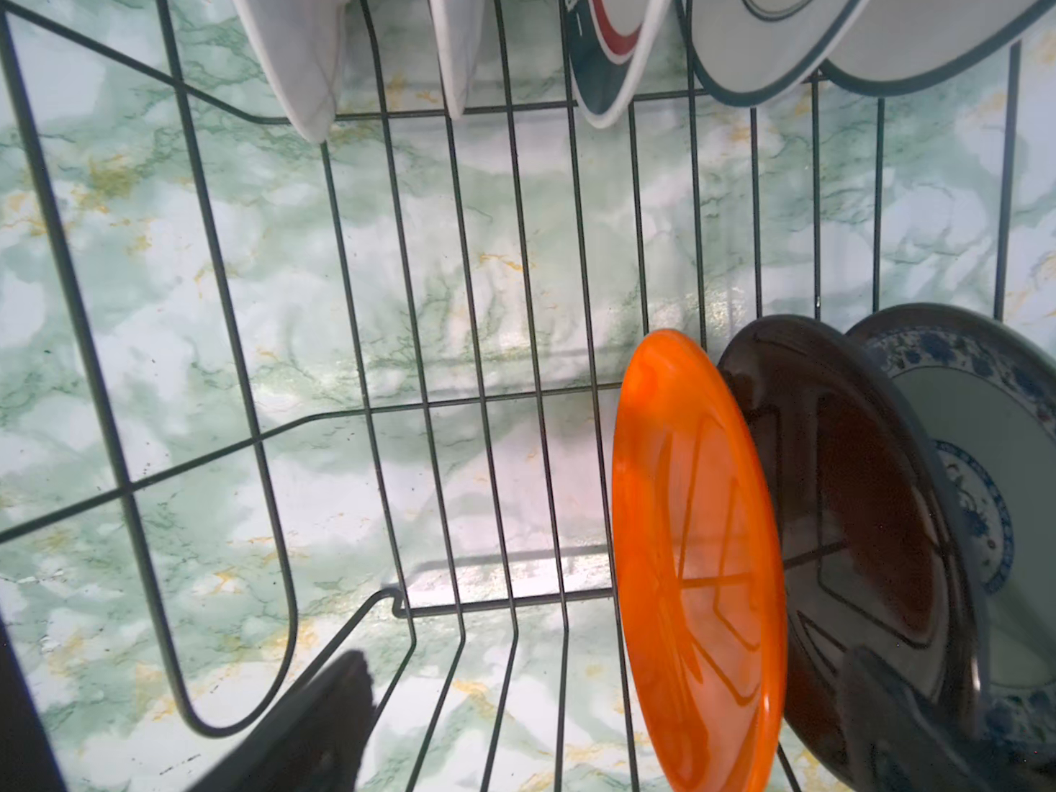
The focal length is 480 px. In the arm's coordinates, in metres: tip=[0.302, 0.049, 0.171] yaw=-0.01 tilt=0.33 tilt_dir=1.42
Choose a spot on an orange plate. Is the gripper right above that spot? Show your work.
Orange plate: pixel (668, 599)
Going straight down, the gripper lands at: (580, 462)
Offset right in the image: about 0.032 m
Offset up in the image: about -0.030 m
Image right, in the arm's axes = (cos(yaw), sin(yaw)) = (cos(-0.01), sin(-0.01)) = (1.000, -0.010)
Image up, in the arm's axes = (-sin(yaw), cos(yaw)) = (0.010, 1.000)
Move = offset right * image right + offset up * image up = 0.032 * (1.000, -0.010) + (-0.030) * (0.010, 1.000) = (0.032, -0.030) m
New position = tip + move = (0.302, 0.049) + (0.032, -0.030) = (0.334, 0.019) m
Length of the move = sqrt(0.032^2 + (-0.030)^2) = 0.044 m
Lined up (within 0.02 m)? 0.044 >= 0.02, so no
